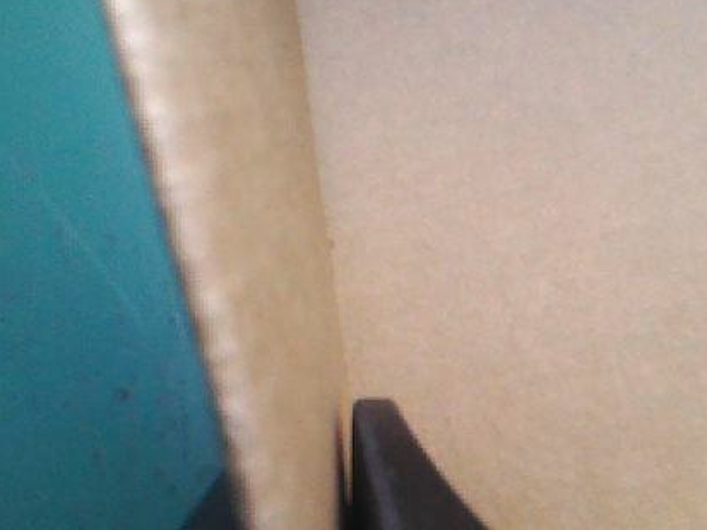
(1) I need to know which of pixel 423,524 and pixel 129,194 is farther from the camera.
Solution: Pixel 129,194
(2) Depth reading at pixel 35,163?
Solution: 28.5 cm
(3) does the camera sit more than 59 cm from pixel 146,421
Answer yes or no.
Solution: No
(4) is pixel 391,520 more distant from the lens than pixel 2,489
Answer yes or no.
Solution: No
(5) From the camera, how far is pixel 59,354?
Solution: 27.0 cm
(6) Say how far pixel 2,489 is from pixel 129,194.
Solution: 10.1 cm
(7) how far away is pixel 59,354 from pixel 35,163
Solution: 6.7 cm
